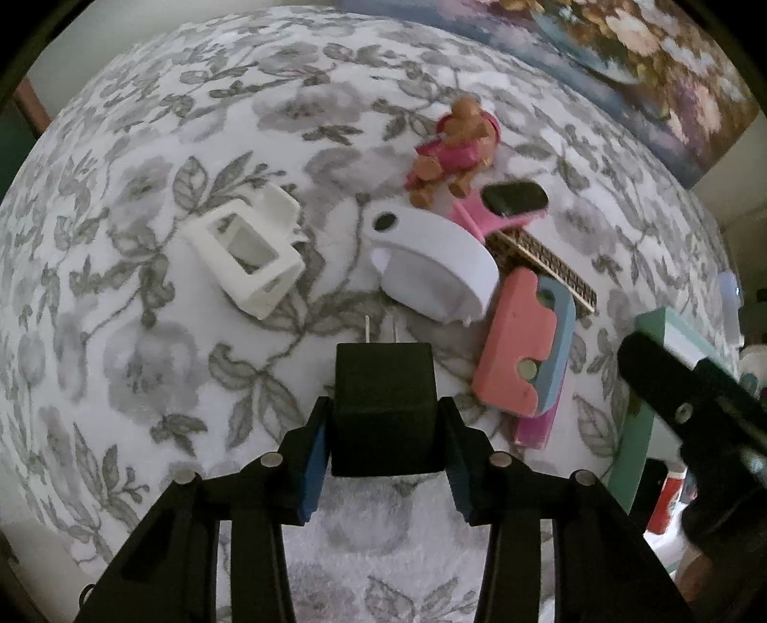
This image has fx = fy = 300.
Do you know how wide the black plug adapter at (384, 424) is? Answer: 37mm
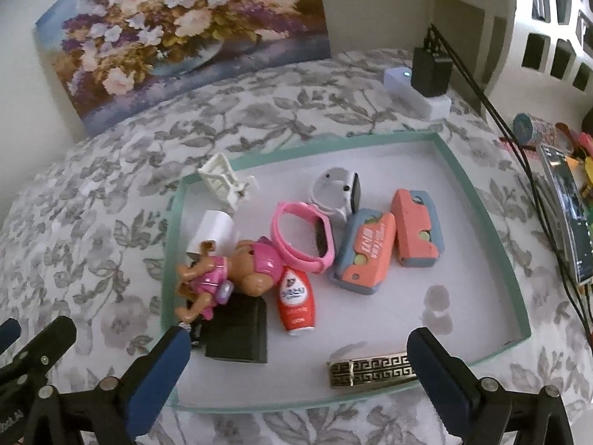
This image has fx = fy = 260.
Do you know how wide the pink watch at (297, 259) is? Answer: 49mm
